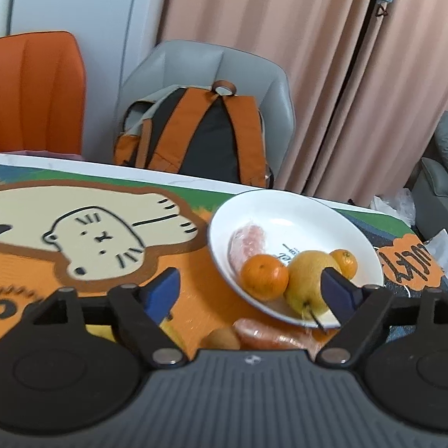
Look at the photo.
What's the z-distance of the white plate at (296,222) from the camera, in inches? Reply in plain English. In this image, the depth of the white plate at (296,222) is roughly 14.7 inches.
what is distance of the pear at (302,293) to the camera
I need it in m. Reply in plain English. The distance between the lens and the pear at (302,293) is 0.230 metres.
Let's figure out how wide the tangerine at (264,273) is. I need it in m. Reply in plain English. The span of the tangerine at (264,273) from edge to edge is 0.042 metres.
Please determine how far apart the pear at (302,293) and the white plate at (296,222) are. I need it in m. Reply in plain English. The 3D distance between the pear at (302,293) and the white plate at (296,222) comes to 0.153 metres.
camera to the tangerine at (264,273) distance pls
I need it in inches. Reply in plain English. Measured from the camera, the tangerine at (264,273) is 9.3 inches away.
